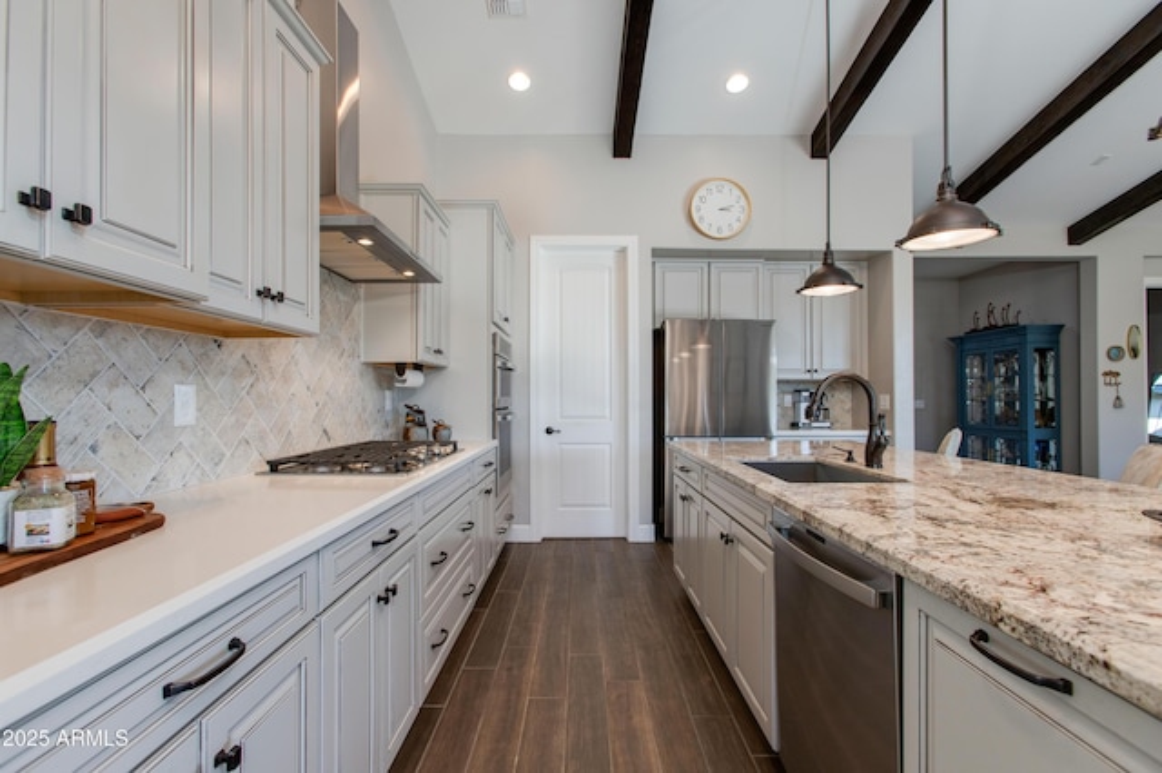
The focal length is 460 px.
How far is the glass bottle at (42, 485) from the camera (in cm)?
82.7
